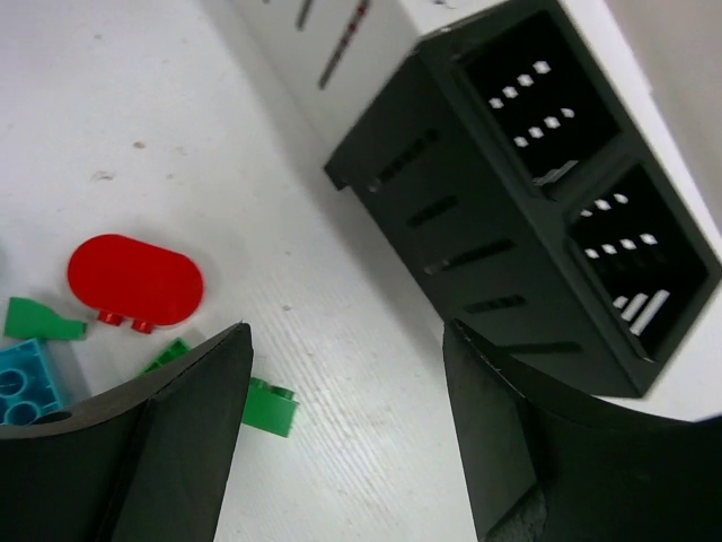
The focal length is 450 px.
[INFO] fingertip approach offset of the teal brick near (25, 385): 1.1 cm
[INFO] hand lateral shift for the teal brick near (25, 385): left 15.0 cm
